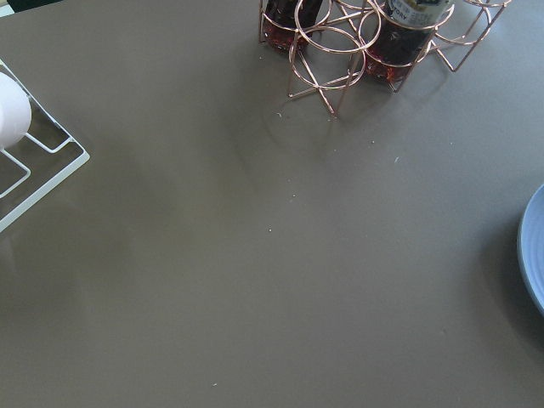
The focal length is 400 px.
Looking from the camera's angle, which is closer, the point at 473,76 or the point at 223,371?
the point at 223,371

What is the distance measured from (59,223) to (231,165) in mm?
196

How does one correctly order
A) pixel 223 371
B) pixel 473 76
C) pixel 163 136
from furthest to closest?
pixel 473 76, pixel 163 136, pixel 223 371

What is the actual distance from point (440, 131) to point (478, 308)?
0.214 metres

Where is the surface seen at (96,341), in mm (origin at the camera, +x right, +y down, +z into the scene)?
(-173, 133, 388)

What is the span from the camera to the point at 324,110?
48.9 centimetres

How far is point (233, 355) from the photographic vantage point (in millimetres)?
390

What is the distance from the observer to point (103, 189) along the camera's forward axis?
44.0 cm

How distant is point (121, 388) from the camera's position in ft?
1.231

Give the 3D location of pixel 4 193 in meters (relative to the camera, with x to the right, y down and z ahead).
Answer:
(-0.290, -0.014, 0.426)

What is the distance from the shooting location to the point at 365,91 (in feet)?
1.648

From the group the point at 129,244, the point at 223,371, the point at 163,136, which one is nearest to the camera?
the point at 223,371

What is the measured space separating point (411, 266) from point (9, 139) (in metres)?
0.408

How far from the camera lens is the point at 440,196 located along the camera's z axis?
1.508ft

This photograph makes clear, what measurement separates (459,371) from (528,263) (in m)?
0.134

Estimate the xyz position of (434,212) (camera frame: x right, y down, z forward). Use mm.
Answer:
(186, 8, 453)

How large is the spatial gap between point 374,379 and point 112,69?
1.527 ft

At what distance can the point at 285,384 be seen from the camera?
38.4cm

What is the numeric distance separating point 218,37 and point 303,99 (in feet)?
0.462

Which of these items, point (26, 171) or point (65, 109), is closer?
point (26, 171)

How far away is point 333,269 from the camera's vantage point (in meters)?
0.424

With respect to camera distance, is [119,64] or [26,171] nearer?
[26,171]

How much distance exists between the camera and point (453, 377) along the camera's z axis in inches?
15.53
